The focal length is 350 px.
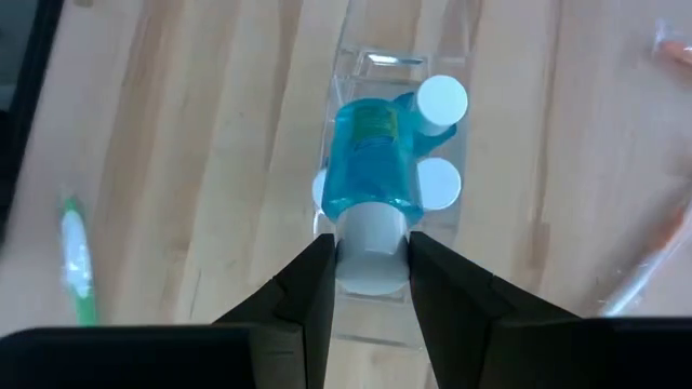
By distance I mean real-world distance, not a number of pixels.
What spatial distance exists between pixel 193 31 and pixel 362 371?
0.274 metres

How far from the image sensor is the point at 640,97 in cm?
24.0

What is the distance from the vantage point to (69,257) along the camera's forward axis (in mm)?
245

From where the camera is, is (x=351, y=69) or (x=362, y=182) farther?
(x=351, y=69)

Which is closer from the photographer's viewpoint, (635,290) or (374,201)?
(374,201)

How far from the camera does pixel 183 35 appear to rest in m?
0.264

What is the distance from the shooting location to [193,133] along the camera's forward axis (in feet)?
0.843

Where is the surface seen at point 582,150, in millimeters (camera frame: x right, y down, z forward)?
(163, -29, 240)

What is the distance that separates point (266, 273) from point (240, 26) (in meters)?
0.183

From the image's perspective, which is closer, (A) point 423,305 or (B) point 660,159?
(A) point 423,305

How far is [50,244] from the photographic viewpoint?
25.5cm

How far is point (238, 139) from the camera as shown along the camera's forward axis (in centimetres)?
25.4

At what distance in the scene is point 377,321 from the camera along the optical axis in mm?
238

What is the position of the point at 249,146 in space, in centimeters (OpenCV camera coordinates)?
(-6.8, -3.3, 25.4)

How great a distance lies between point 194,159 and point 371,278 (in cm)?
20.1

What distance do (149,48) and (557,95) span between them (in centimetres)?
29.9

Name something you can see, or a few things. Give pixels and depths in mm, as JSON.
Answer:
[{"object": "held bottle", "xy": [373, 157], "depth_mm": 123}]

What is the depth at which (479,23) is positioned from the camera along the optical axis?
0.252 m
